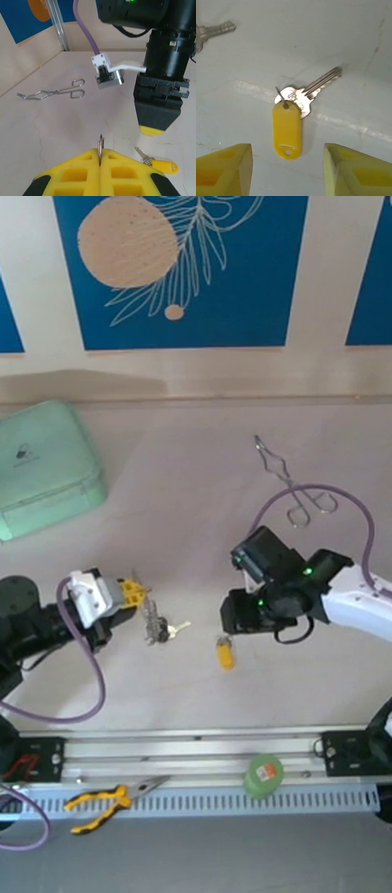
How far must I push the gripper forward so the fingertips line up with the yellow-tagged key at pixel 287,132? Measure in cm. 6.1 cm
